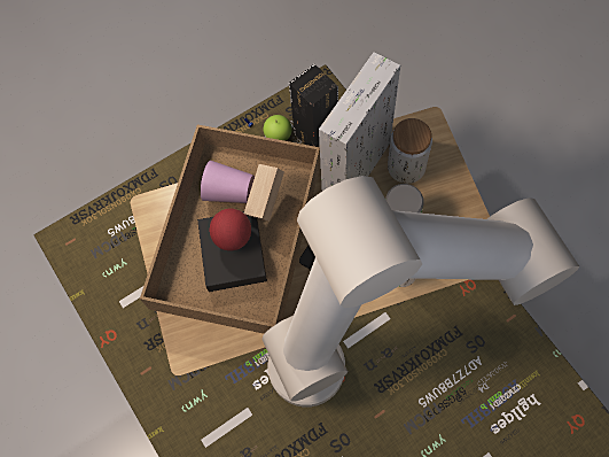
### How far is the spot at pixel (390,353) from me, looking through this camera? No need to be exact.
142 cm

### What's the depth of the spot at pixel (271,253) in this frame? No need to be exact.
150 cm

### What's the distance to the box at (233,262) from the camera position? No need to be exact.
146 cm

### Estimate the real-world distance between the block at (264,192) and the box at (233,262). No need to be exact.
15 cm

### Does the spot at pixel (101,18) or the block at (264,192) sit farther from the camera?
The spot at pixel (101,18)

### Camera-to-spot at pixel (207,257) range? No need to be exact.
146 cm

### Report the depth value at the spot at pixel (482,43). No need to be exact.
261 cm

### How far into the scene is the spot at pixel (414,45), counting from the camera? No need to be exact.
262 cm

